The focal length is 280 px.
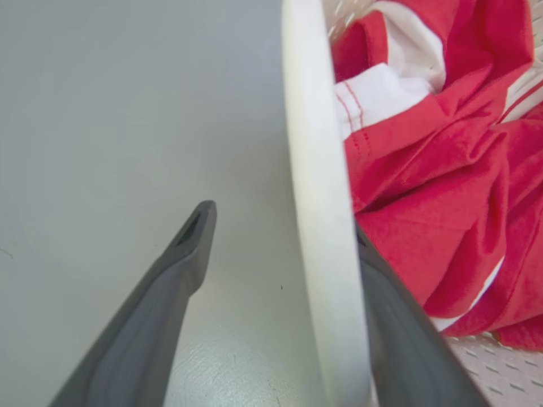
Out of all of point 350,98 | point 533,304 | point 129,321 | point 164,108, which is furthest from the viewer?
point 164,108

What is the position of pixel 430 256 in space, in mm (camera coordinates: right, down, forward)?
(66, 22, 116)

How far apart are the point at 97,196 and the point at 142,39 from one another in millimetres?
111

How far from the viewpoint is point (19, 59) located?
6.65 inches

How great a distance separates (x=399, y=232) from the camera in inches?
4.57

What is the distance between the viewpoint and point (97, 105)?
0.582 ft

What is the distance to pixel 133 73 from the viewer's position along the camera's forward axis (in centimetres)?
18.0

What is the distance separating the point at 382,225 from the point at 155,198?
0.457 ft

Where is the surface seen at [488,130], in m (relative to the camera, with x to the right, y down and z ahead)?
(0.089, -0.030, 0.112)

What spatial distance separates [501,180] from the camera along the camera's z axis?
12.0cm

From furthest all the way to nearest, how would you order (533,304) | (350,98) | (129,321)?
(533,304)
(350,98)
(129,321)

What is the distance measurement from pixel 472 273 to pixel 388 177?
5.8 cm

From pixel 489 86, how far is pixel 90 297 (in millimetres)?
245

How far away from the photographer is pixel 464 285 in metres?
0.122

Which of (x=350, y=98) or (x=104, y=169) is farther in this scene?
(x=104, y=169)

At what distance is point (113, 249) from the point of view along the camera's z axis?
0.178m

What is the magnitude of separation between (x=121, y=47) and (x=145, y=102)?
0.042 metres

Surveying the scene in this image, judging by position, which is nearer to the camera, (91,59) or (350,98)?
(350,98)

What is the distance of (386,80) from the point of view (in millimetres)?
92

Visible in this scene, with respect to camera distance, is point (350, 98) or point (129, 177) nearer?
point (350, 98)

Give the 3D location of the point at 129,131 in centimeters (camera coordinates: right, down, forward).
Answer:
(-9.6, -4.9, 18.0)

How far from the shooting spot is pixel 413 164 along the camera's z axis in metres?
0.115

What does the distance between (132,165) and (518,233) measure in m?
0.221
